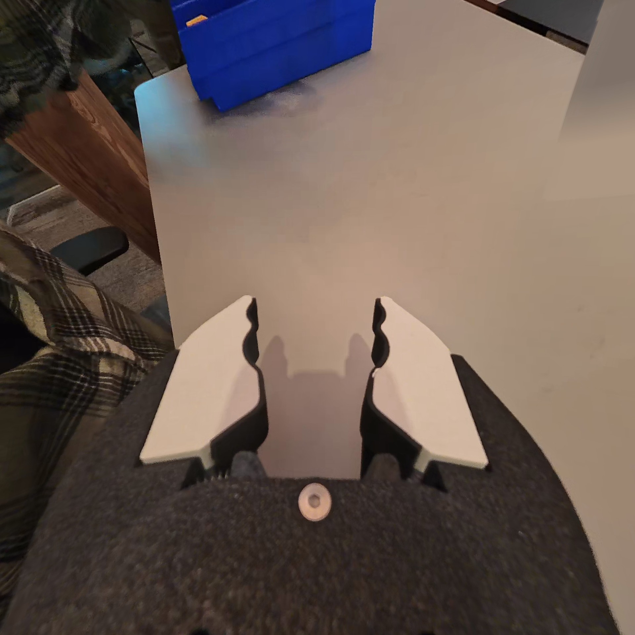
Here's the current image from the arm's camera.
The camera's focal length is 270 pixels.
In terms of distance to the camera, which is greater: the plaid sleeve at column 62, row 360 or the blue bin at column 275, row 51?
blue bin
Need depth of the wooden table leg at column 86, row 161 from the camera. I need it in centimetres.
61.0
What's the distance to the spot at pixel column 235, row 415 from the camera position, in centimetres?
6.9
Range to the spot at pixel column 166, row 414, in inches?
2.7
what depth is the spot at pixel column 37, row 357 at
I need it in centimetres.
21.0
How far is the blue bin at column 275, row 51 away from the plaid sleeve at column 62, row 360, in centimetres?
47.6
